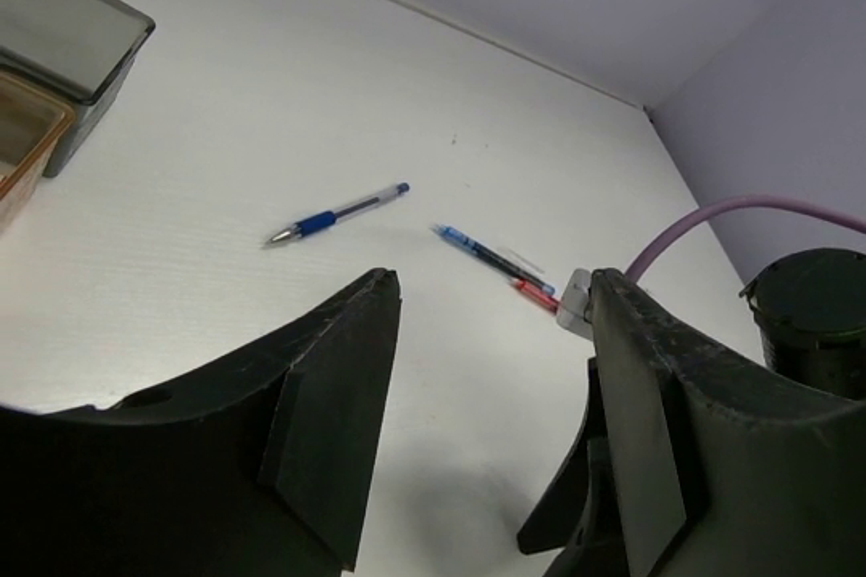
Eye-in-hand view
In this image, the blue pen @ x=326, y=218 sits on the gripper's left.
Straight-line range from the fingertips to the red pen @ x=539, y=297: 373 millimeters.
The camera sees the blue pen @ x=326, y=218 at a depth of 411 millimeters.
